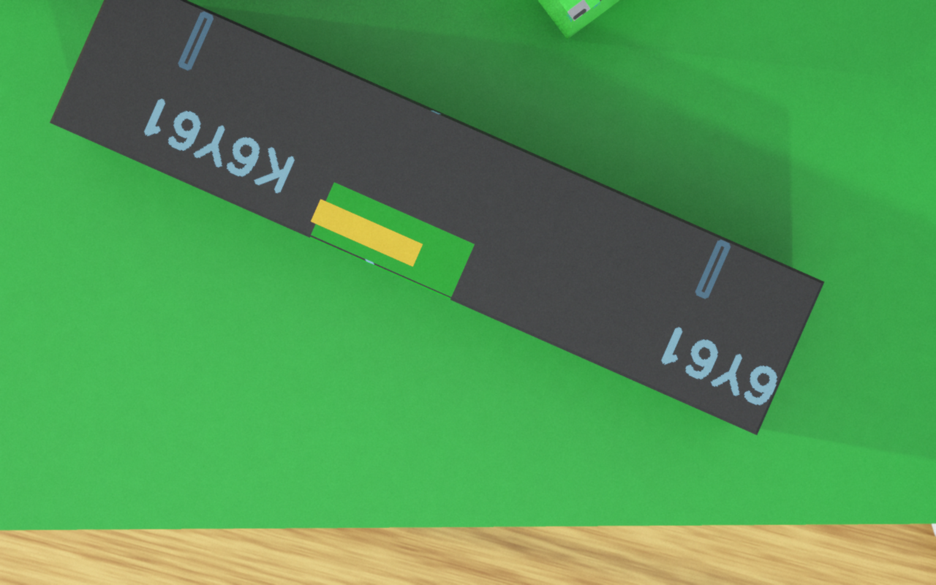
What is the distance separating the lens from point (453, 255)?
1.345 ft

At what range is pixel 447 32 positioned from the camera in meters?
0.451

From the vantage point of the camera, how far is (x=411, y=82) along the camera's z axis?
0.451 meters

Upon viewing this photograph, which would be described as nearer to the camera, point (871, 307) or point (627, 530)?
point (871, 307)

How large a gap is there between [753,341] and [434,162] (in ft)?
0.313

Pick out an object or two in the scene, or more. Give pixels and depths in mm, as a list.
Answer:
- box (439, 204): 410 mm

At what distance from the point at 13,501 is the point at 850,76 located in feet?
0.885

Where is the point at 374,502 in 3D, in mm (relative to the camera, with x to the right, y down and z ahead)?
(-27, 60, 450)

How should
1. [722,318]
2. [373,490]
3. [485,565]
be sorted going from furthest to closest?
[485,565], [373,490], [722,318]

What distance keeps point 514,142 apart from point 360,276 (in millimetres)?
59

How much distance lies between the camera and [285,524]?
0.450 meters

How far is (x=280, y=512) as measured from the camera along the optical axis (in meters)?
0.450

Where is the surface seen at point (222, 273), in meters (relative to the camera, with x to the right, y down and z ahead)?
(-0.071, -0.005, 0.451)

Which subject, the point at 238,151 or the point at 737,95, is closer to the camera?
the point at 238,151

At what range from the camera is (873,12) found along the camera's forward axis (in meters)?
0.451

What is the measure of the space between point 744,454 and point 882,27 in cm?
12.9

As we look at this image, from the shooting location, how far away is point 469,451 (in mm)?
450

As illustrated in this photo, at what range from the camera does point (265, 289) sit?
0.451 meters
